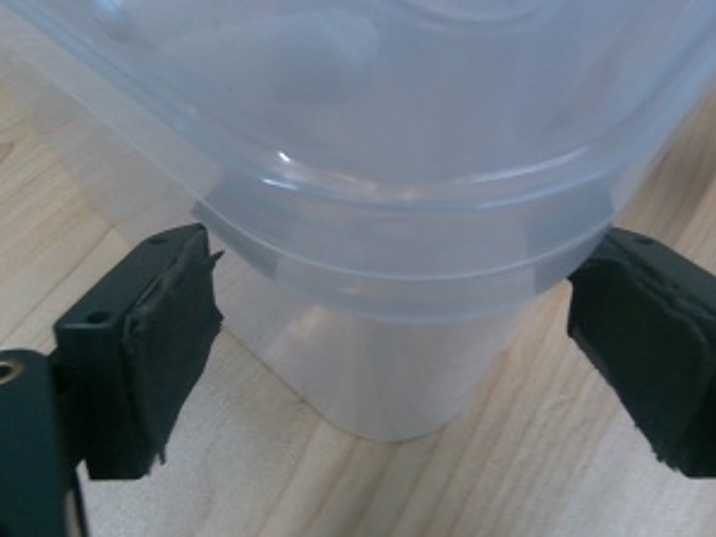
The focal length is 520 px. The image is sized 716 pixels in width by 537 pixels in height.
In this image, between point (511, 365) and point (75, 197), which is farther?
point (75, 197)

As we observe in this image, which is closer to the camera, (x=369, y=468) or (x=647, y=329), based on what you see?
(x=647, y=329)

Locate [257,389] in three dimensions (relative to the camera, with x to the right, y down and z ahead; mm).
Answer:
(-30, 37, 158)

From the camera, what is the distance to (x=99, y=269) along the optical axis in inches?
7.17

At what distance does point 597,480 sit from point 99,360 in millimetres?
134

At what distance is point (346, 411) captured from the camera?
5.49 inches

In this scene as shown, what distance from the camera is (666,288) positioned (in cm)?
7.9

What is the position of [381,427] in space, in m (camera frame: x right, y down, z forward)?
(0.007, 0.043, 0.141)

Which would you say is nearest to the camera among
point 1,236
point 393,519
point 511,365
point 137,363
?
point 137,363

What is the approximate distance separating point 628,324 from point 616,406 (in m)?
0.084

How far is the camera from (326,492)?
0.142 metres

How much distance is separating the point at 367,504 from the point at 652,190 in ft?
0.505

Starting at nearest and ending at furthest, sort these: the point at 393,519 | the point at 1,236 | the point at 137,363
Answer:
the point at 137,363
the point at 393,519
the point at 1,236

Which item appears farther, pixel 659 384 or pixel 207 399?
pixel 207 399

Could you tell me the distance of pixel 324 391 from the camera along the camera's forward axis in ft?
0.444

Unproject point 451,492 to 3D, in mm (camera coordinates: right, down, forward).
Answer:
(25, 61, 142)

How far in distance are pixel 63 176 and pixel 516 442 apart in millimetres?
192

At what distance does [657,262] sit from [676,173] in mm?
141

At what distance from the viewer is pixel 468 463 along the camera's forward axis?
0.477 feet

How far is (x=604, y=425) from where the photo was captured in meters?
0.150

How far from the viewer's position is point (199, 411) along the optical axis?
15.5cm

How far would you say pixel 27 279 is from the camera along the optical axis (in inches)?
7.09

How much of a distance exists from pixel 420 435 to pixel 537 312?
0.057 metres
